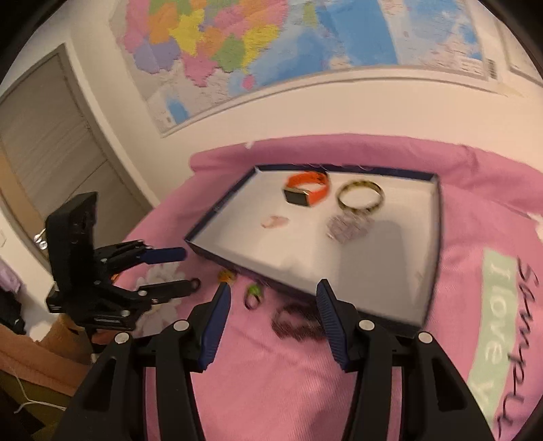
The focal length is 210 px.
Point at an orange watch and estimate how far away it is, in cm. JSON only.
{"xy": [295, 195], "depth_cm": 27.4}
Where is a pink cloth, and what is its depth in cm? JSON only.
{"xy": [264, 388], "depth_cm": 13.9}
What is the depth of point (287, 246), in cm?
24.0
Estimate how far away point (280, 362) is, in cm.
15.2
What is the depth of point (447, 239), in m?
0.162
